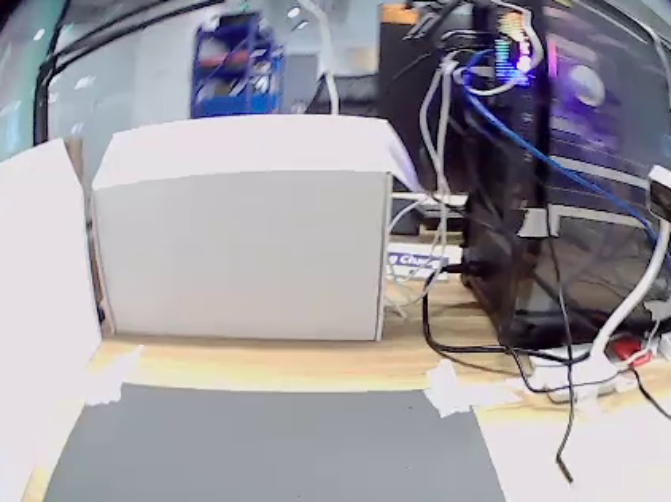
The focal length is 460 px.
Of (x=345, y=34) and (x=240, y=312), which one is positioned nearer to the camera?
(x=240, y=312)

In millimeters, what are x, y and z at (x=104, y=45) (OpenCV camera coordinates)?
(-305, -288, 412)

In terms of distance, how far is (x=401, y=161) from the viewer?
0.465 metres

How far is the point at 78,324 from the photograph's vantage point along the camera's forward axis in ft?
1.416

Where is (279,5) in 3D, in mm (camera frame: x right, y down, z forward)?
(-719, -3134, 4534)

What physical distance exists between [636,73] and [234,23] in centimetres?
416.5

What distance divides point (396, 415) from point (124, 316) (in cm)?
34.9

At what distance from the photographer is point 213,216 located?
1.477 ft

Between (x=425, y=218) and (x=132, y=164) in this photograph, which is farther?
(x=425, y=218)

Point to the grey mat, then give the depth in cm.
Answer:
(264,494), 29.0 cm

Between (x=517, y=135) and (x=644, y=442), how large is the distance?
0.340m

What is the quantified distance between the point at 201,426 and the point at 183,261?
0.187 m

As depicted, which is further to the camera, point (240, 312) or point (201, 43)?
point (201, 43)

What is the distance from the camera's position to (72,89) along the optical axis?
2.913m

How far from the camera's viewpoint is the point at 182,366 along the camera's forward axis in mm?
454

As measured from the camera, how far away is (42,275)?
0.353 m

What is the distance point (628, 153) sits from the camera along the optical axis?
38.2 cm

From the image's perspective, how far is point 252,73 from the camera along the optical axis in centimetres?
398.2
